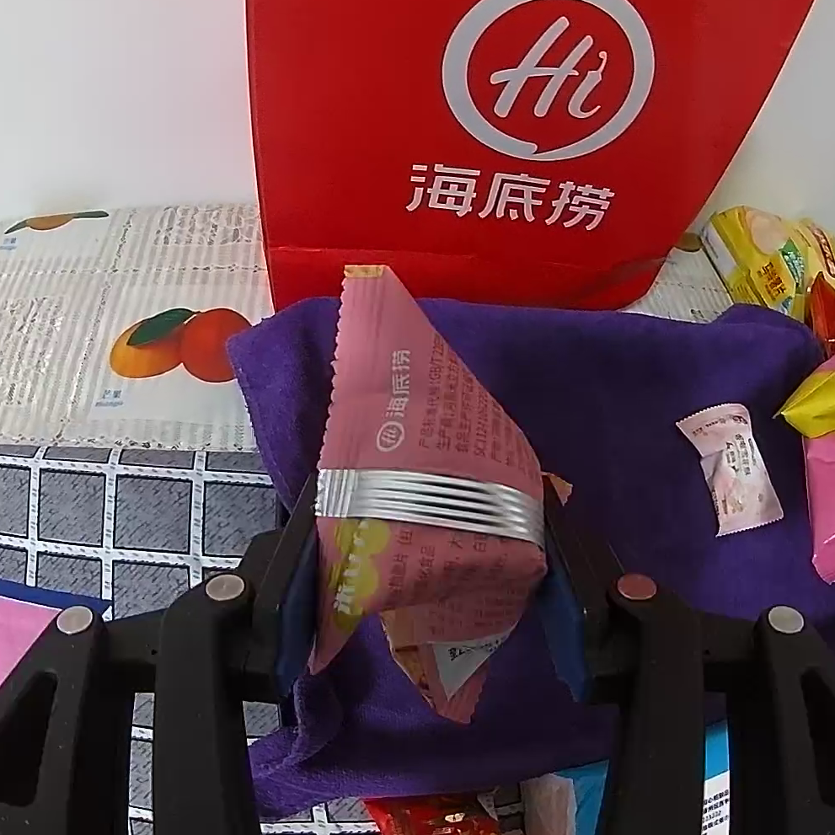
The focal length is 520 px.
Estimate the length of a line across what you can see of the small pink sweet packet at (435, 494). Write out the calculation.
Physical size ≈ 4.2 cm
Edge pixels: (318, 485), (542, 503)
Size in the image = √((542 − 318)² + (503 − 485)²) = 225 px
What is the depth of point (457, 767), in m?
0.136
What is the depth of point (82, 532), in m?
0.185
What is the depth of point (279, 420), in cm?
20.1
